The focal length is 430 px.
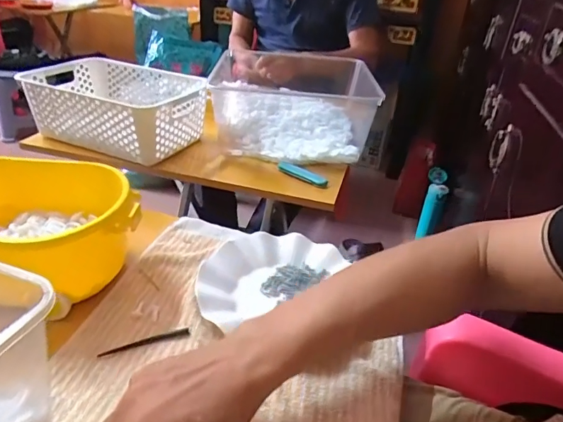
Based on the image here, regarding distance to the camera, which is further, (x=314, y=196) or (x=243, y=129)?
(x=243, y=129)

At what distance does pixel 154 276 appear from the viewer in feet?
1.658

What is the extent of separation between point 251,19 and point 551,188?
1070 millimetres

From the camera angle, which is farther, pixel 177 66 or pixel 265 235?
pixel 177 66

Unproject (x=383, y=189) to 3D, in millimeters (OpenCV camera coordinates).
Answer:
(368, -78, 1553)

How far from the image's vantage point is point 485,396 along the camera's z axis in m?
0.463

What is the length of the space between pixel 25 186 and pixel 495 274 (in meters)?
0.534

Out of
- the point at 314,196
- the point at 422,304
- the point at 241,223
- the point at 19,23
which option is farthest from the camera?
the point at 19,23

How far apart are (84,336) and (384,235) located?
4.022ft

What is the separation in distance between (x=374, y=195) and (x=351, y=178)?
0.111 meters

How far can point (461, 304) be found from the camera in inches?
14.66

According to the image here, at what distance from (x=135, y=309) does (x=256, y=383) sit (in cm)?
21.4

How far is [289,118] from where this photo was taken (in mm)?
907

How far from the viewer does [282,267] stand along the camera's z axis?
0.527m

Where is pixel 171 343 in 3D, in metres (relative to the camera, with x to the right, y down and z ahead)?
(-0.108, 0.131, 0.423)

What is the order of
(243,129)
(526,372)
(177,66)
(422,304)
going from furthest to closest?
(177,66), (243,129), (526,372), (422,304)

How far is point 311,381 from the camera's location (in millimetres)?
396

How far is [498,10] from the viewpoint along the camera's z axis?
122.3 centimetres

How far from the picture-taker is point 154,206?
156.4 centimetres

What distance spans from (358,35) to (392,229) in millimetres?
676

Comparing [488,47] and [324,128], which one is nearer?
[324,128]

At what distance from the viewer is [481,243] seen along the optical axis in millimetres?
360

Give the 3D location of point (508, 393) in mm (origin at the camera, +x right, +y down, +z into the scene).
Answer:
(240, 193, 454)
